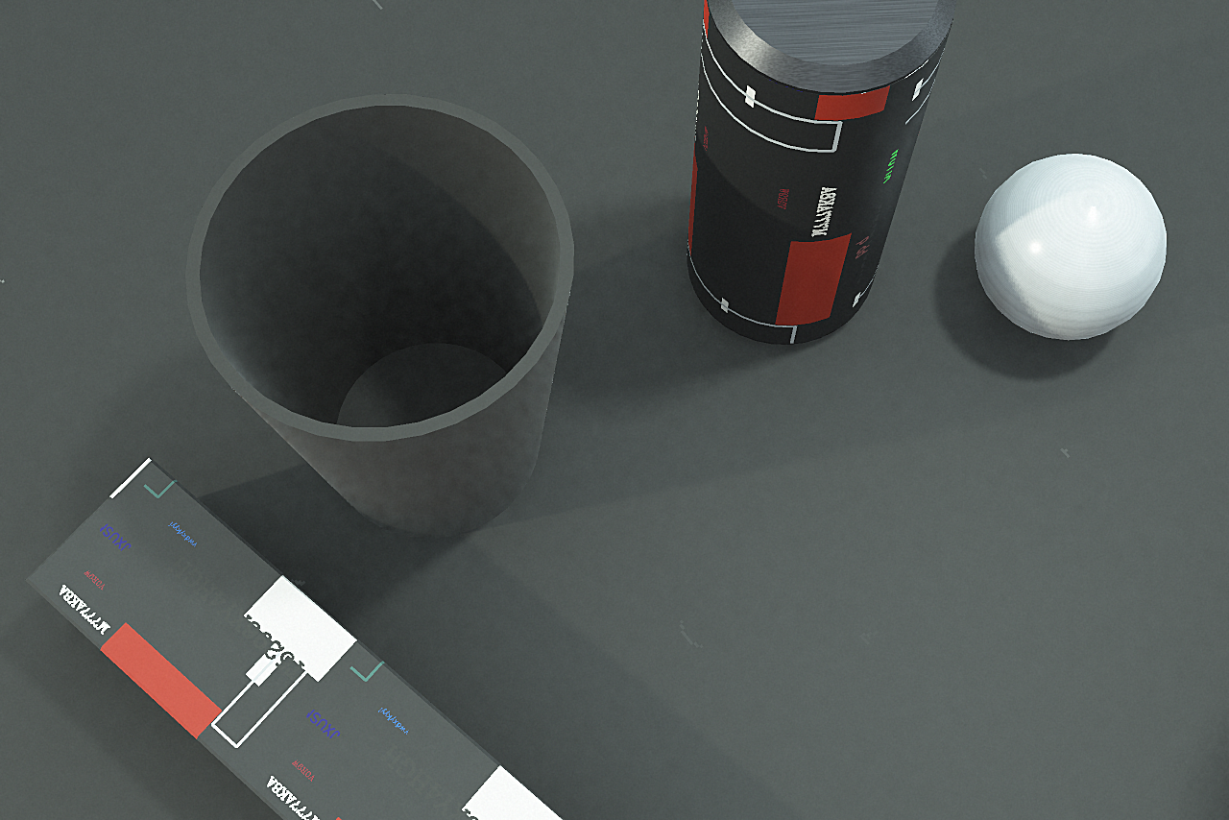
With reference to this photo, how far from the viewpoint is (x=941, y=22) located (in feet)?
1.131

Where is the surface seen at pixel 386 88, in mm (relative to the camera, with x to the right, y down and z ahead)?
(-68, -96, 494)

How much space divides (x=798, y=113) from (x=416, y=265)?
12.0cm

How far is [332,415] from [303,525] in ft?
0.100

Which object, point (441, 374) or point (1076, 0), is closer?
point (441, 374)

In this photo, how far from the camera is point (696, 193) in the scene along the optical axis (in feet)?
1.377

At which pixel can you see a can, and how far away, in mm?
[804,154], 364 mm

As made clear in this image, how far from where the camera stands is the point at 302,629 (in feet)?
1.300

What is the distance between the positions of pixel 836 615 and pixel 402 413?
128mm

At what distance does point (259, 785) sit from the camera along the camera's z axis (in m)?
0.383

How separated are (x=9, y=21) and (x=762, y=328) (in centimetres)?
25.0

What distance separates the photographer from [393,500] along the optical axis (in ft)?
1.299

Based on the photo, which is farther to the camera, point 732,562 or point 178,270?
point 178,270

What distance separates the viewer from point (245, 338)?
14.95 inches

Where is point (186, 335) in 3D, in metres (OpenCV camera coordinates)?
(-0.120, -0.021, 0.465)

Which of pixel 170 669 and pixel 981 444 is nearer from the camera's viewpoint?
pixel 170 669

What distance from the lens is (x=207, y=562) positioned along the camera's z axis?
0.403 meters

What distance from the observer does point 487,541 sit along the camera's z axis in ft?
1.448
